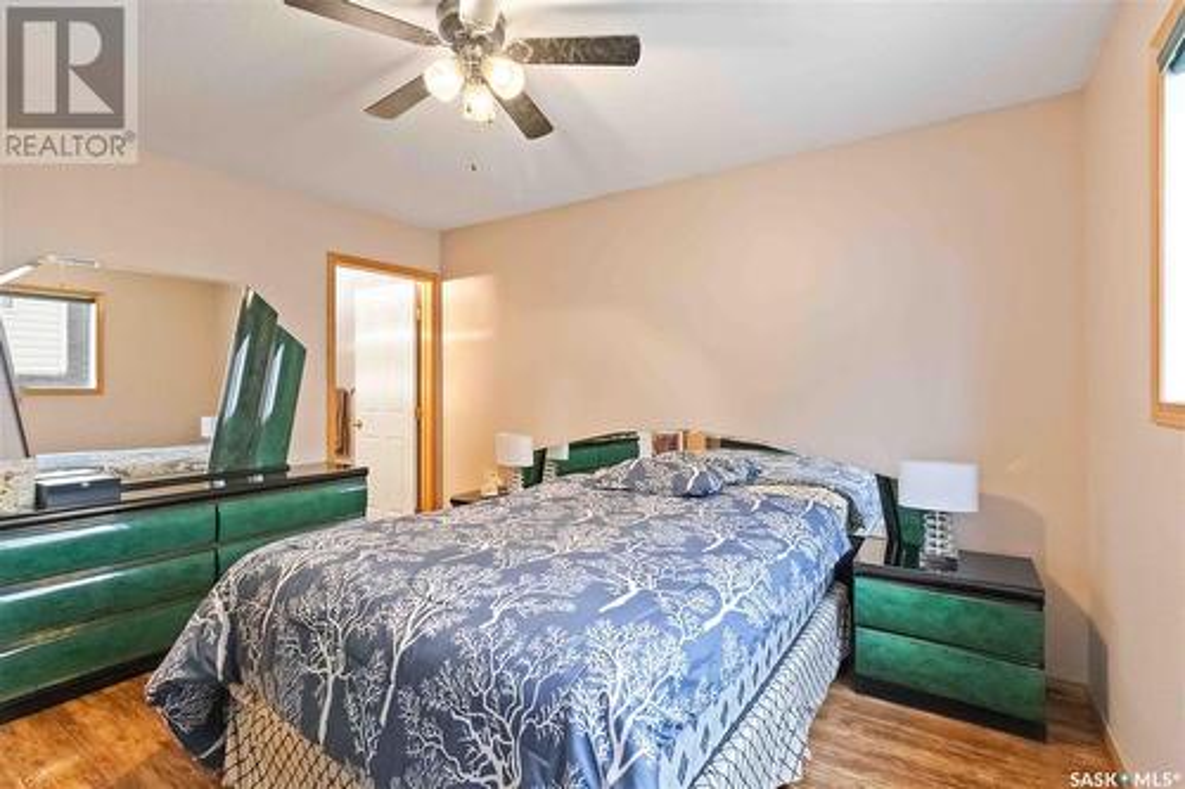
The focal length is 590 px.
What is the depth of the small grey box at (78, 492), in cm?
258.2
